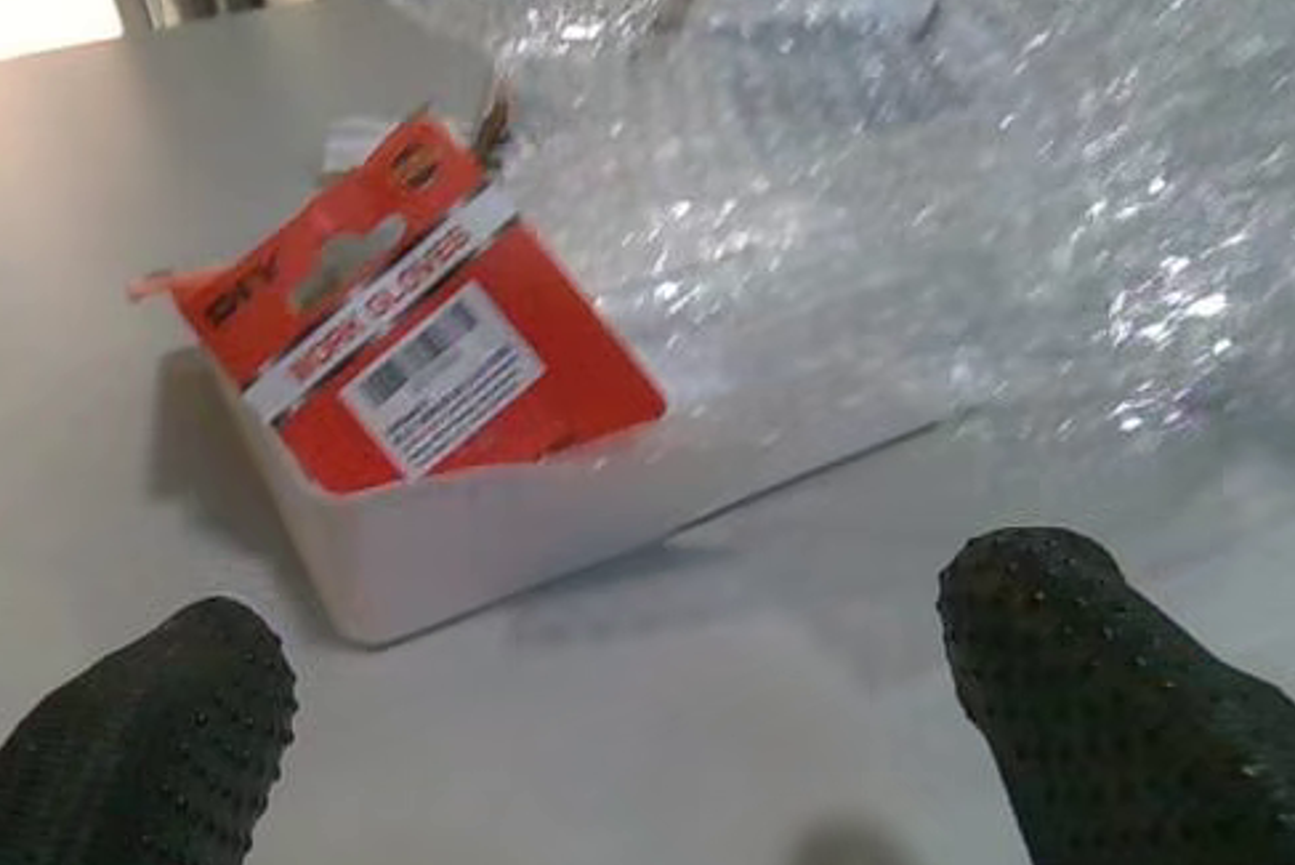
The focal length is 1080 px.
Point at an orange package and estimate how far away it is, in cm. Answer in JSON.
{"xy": [402, 331], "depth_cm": 17.6}
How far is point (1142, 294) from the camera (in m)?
0.182
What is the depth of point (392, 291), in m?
0.176
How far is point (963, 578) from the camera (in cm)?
9.5
